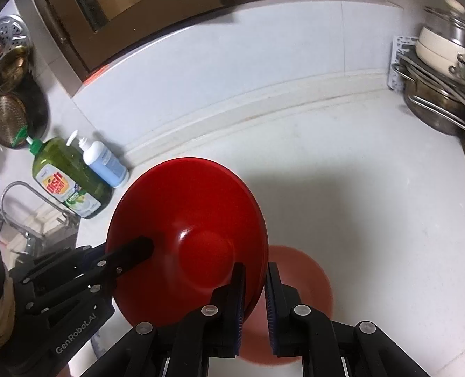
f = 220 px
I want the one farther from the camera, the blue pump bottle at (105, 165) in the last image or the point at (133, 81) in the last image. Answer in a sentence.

The farther one is the blue pump bottle at (105, 165) in the last image.

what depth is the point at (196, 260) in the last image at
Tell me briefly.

About 15.9 centimeters from the camera.

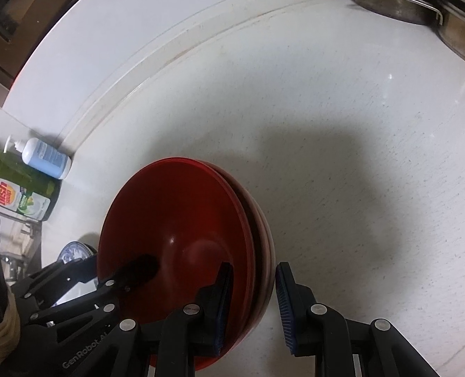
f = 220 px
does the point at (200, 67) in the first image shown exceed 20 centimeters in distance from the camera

Yes

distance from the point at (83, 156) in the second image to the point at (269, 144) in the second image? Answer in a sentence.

They're about 38.2 centimeters apart.

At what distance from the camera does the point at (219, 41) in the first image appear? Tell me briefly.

32.3 centimeters from the camera.

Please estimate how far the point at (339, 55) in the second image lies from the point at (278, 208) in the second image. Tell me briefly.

About 21.2 centimeters.

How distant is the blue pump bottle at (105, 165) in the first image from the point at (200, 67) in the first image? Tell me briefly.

~27.7 centimeters

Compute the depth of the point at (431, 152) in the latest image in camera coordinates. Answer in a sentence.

I'd estimate 12.7 centimeters.

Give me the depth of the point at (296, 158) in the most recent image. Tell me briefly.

Approximately 17.5 centimeters.

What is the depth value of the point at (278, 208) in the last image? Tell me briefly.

About 16.5 centimeters.

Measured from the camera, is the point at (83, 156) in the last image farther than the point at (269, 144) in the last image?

Yes

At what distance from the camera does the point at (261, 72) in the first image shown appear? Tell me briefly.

About 38.5 centimeters.

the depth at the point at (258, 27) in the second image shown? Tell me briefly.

30.0 centimeters.

